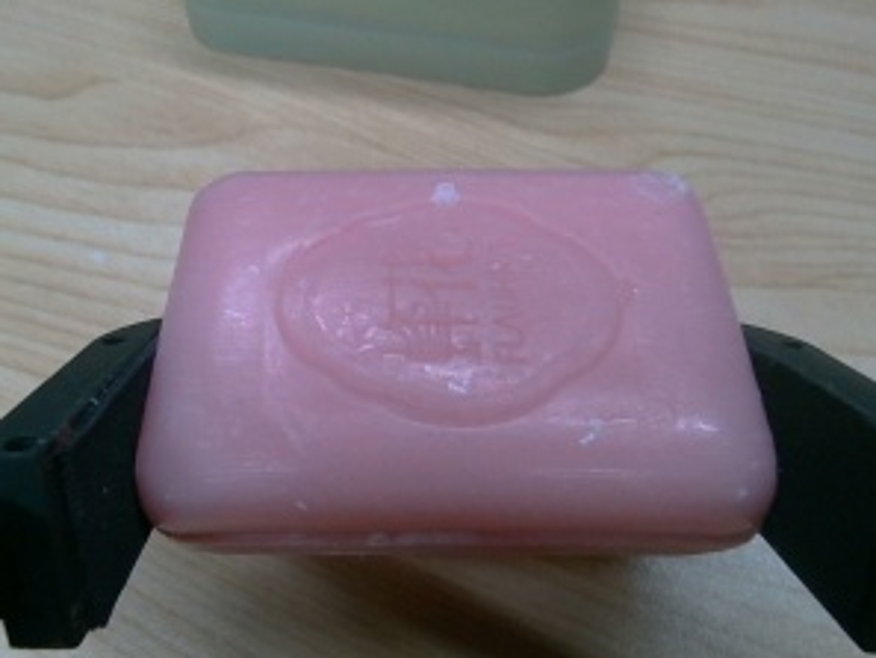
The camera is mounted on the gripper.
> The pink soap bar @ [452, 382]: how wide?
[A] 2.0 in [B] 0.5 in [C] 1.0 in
A
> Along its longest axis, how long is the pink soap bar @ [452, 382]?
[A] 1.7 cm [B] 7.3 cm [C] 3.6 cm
B
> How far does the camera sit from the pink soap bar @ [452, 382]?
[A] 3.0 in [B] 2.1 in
A
